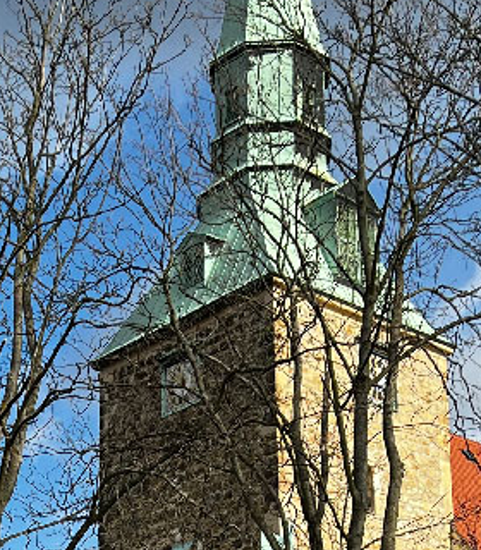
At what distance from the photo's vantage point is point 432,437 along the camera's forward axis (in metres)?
23.1

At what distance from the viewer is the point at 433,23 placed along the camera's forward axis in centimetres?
1127

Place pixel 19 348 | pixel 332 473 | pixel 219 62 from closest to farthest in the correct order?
1. pixel 19 348
2. pixel 219 62
3. pixel 332 473

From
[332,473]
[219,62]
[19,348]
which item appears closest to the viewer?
[19,348]

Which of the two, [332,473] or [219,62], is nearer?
[219,62]

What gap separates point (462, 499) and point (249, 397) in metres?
8.96

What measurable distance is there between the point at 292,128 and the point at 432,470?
11.9m

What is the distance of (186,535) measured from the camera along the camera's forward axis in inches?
853

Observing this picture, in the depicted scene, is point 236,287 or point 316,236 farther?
point 236,287

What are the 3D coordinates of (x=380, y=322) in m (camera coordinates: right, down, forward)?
(1.17, 0.39, 11.46)

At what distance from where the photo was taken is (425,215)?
11.3 metres

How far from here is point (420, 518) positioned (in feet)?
71.4

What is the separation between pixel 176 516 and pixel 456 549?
5601mm

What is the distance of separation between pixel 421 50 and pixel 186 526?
12333mm

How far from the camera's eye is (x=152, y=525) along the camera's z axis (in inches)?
876

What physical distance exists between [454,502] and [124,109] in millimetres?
17448

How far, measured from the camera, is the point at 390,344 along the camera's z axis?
10746mm

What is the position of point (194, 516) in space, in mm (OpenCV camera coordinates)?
(-708, 3753, 21275)

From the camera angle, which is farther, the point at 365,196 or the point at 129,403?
the point at 129,403

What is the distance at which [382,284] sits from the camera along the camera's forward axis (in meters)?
11.2

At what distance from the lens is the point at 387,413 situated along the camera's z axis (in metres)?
10.9

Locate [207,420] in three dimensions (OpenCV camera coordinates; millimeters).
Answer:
(-319, 1381, 13030)

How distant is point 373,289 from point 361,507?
5.88 ft
